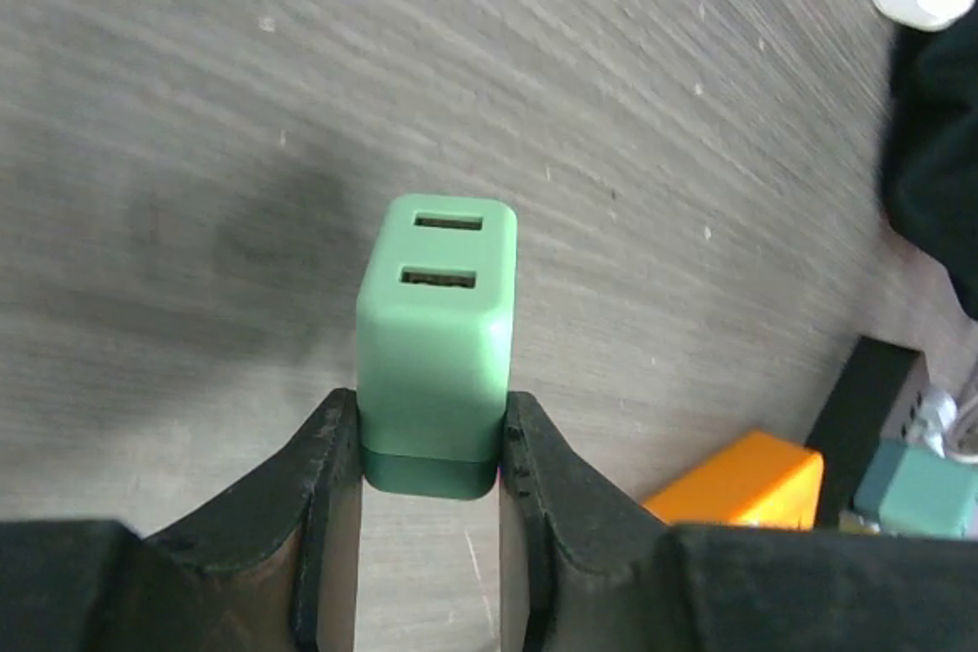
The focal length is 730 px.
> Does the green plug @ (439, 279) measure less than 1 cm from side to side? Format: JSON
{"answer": false}
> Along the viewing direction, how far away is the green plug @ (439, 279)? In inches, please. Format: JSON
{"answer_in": 5}
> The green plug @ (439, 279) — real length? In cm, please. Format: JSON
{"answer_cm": 6}
